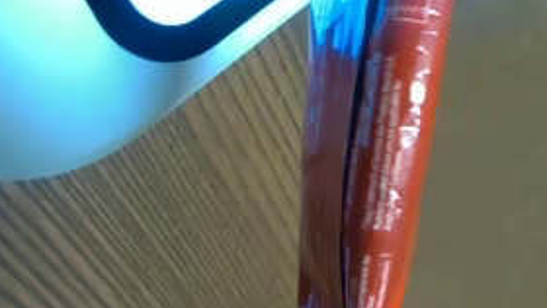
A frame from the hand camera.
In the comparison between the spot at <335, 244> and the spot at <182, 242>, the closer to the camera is the spot at <335, 244>.
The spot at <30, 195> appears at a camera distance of 170 millimetres.
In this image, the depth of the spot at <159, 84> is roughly 114 millimetres.
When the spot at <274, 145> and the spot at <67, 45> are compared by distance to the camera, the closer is the spot at <67, 45>.
